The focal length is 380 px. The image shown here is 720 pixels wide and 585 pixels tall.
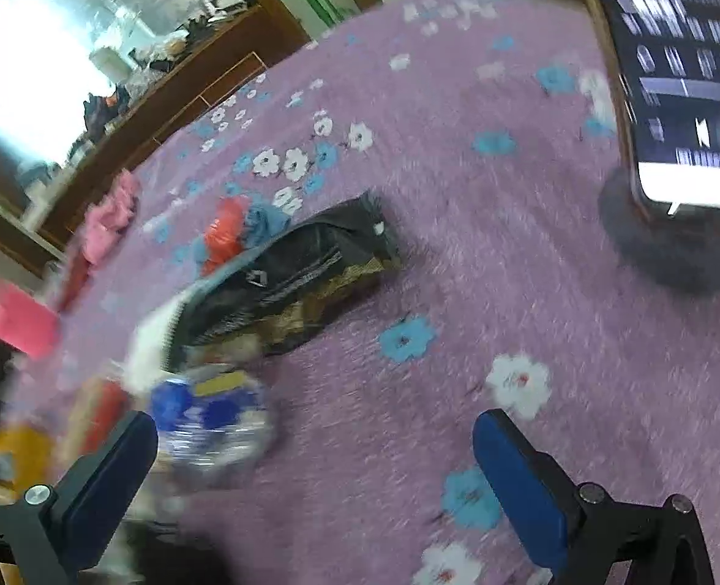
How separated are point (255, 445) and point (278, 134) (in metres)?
0.29

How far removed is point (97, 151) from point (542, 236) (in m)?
1.26

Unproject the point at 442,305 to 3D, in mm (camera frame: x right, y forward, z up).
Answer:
(35, 156, -5)

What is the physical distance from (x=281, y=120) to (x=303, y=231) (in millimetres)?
240

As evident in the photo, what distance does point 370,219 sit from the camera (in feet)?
0.58

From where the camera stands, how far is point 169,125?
939 millimetres

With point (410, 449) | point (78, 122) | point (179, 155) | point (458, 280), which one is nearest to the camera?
point (410, 449)

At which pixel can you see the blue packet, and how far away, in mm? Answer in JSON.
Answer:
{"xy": [217, 413], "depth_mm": 153}

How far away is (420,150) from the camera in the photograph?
0.22 metres

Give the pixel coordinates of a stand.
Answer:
(695, 253)

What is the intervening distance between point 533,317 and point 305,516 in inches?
4.63

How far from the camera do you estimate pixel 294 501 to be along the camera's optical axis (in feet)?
0.45

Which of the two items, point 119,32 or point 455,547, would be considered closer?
point 455,547

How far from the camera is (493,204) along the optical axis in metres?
0.17

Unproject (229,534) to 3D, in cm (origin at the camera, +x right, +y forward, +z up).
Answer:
(-5.6, 13.8, -11.0)

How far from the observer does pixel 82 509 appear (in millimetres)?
53

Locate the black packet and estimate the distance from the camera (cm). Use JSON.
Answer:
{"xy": [297, 275], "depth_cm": 17.1}

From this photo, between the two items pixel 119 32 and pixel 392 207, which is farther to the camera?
pixel 119 32

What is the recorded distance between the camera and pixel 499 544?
95 millimetres

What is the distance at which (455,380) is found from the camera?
13.6cm
